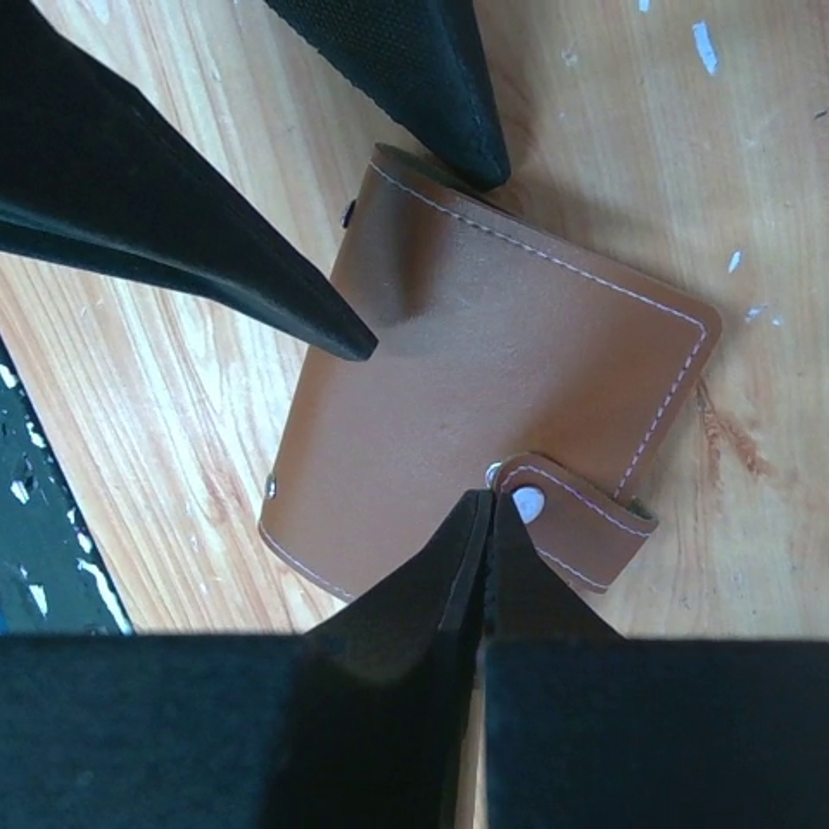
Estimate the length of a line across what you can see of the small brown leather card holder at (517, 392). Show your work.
True span ≈ 7.6 cm
Opposite edges: (310, 353), (647, 466)
Span in the image = √((647 − 310)² + (466 − 353)²) = 355 px
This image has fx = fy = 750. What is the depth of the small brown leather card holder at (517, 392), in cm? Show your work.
Distance from the camera = focal length × true span ÷ span in the image = 750 × 7.6 ÷ 355 = 16.1 cm
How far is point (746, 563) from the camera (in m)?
0.164
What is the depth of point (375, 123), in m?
0.156
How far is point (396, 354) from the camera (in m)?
0.154
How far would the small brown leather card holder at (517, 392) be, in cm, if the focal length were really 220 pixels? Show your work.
Distance from the camera = focal length × true span ÷ span in the image = 220 × 7.6 ÷ 355 = 4.7 cm
